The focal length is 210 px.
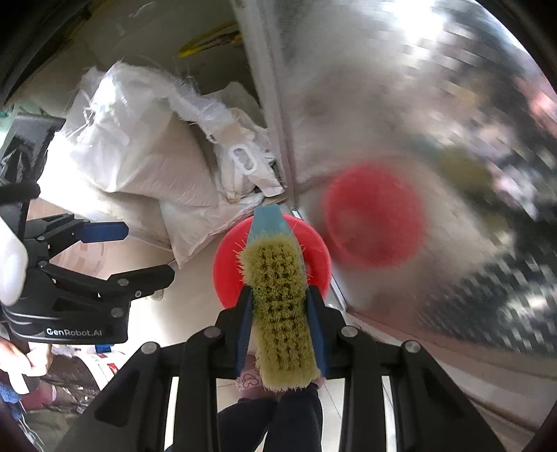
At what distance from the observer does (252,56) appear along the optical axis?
0.19 meters

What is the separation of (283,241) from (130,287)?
9.7 cm

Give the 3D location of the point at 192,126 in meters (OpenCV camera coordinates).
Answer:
(-0.194, -0.244, 0.395)

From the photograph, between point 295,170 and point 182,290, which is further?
point 182,290

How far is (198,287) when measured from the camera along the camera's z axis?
2.059ft

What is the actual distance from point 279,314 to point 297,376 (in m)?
0.04

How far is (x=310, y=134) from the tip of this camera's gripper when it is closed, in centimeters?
17.2

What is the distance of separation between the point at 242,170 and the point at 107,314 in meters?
0.40

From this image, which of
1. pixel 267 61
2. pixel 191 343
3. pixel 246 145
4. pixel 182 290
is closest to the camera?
pixel 191 343

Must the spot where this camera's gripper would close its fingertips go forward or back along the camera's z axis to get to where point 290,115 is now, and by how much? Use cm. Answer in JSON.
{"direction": "forward", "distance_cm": 9.3}

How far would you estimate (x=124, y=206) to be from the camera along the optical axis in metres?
0.36

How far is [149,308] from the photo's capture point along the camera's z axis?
0.63 metres

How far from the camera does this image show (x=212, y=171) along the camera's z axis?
0.50 metres

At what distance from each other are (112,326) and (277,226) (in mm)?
110

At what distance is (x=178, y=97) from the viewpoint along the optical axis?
0.779 ft

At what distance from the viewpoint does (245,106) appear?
0.32 m

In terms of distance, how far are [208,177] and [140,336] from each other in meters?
0.65

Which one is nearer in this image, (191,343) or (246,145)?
(191,343)

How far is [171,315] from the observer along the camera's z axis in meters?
0.62

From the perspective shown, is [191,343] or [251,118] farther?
[251,118]

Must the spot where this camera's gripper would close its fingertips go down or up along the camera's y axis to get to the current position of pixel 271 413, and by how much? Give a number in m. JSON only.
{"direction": "down", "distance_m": 0.405}

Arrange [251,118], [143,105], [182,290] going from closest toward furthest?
[143,105]
[251,118]
[182,290]

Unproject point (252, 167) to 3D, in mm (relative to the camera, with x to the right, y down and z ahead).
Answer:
(-58, -147, 433)

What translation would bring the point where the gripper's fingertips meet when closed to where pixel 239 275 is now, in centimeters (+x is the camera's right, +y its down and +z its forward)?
(-9.6, 5.5, 35.3)

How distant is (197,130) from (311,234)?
1.130 feet

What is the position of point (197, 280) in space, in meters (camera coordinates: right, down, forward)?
(-0.267, 0.141, 0.633)

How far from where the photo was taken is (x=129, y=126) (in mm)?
198
